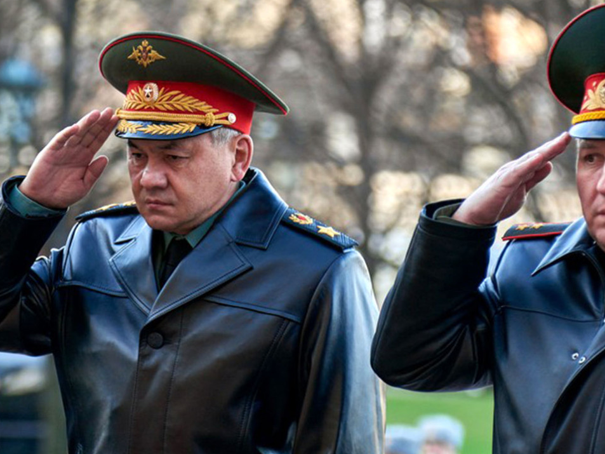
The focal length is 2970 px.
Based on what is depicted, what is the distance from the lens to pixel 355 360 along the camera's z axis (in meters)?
9.01

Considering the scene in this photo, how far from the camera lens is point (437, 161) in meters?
32.7

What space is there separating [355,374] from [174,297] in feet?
1.96

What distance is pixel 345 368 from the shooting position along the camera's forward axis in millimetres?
8898

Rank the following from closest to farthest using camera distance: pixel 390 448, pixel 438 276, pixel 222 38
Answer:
pixel 438 276
pixel 390 448
pixel 222 38

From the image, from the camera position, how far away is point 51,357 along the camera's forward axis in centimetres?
2329

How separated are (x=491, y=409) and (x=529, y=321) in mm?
13679

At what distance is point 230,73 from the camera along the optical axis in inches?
367

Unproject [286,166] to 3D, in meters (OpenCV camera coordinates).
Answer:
(-0.19, -0.73, 35.41)

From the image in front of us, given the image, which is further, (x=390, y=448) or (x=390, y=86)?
(x=390, y=86)

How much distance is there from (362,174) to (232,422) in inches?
968

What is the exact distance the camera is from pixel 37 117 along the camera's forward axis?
2740 centimetres

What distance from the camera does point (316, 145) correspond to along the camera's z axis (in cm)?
3450

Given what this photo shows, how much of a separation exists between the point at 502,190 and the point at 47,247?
61.1 ft

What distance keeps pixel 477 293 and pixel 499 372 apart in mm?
327

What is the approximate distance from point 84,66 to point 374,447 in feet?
65.9

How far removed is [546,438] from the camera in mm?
7834

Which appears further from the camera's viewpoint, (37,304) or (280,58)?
(280,58)

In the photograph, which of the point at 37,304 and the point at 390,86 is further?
the point at 390,86

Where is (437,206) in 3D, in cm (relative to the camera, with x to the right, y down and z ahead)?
(38, -6, 836)

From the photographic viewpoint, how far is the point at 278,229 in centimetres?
943

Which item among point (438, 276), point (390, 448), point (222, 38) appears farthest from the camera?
point (222, 38)

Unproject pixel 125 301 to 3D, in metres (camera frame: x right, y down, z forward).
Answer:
(-0.55, 0.23, 9.29)
